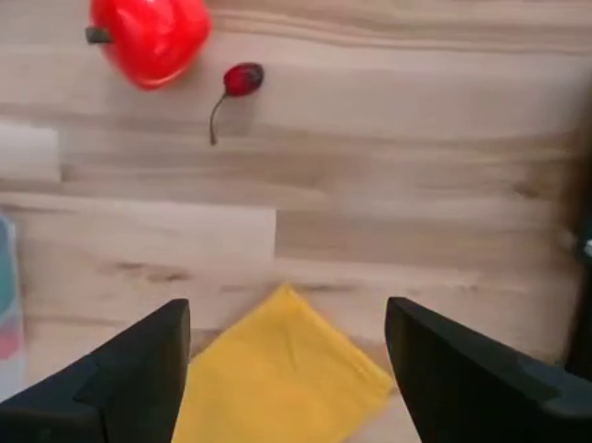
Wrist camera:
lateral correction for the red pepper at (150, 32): left by 6 cm
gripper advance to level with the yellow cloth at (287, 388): 15 cm
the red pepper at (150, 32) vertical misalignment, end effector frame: up by 8 cm
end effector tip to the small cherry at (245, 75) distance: 18 cm
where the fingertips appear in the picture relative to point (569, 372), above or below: above
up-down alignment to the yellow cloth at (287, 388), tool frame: down by 15 cm
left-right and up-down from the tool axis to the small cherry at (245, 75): left by 1 cm / up by 6 cm
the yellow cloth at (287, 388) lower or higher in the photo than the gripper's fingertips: lower
